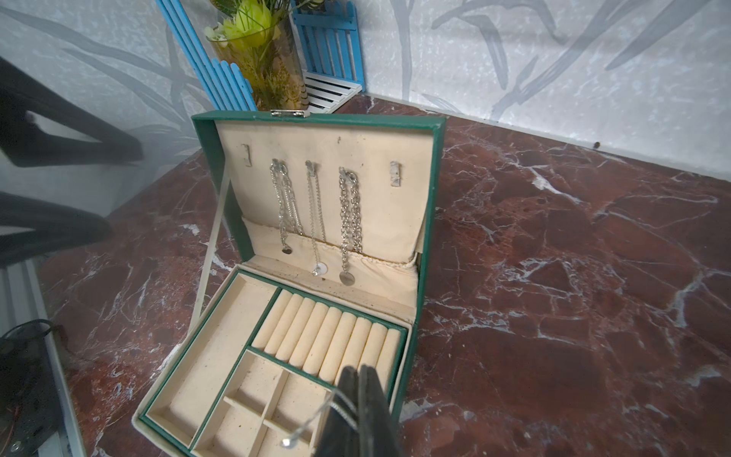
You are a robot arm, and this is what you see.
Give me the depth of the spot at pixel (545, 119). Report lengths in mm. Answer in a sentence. In this image, the depth of the spot at pixel (545, 119) is roughly 453 millimeters.
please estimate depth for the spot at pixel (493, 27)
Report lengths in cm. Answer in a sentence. In this image, the depth of the spot at pixel (493, 27) is roughly 41.9 centimeters.
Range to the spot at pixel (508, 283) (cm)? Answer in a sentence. The range from the camera to the spot at pixel (508, 283) is 30.9 centimeters.
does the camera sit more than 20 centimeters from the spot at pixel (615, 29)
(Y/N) Y
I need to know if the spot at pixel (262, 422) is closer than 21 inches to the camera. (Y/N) Y
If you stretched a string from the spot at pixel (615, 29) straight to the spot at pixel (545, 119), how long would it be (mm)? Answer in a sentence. The distance of the spot at pixel (615, 29) from the spot at pixel (545, 119) is about 131 millimeters.
